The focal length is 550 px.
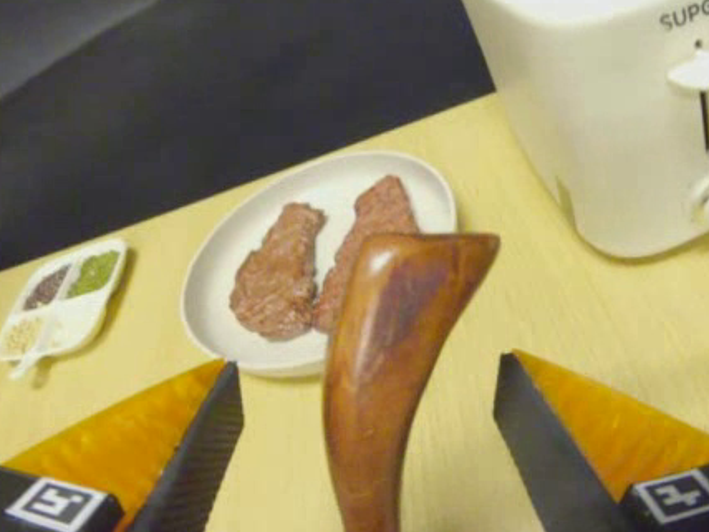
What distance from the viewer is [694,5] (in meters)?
0.15

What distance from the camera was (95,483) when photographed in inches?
3.51

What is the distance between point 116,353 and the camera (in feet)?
1.32

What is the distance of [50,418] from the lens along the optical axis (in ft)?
1.21

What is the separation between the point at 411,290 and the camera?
0.322 ft

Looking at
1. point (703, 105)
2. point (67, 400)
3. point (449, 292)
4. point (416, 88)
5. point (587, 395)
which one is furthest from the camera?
point (416, 88)

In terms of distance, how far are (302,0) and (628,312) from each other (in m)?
0.54

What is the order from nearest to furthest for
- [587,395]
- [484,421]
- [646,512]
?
[646,512] → [587,395] → [484,421]

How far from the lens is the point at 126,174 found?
70.3 centimetres

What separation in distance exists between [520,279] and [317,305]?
12.5 cm

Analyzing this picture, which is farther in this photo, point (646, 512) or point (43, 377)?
point (43, 377)

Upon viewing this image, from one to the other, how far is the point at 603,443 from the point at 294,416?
21.7 centimetres

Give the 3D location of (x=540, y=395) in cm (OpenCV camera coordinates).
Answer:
(4.6, 3.9, 12.7)

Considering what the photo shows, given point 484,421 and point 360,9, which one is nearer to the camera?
point 484,421

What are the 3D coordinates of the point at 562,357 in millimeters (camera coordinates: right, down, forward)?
(102, 56, 251)

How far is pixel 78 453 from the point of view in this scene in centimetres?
9.9

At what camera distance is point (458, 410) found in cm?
25.6

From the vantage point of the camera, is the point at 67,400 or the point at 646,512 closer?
the point at 646,512

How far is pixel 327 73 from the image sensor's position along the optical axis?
24.92 inches

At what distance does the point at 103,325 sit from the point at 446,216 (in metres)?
0.32

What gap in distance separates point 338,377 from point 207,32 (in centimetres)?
60.8

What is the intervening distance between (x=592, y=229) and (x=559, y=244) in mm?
39

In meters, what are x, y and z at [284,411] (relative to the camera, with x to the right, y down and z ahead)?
(-0.040, 0.098, 0.299)
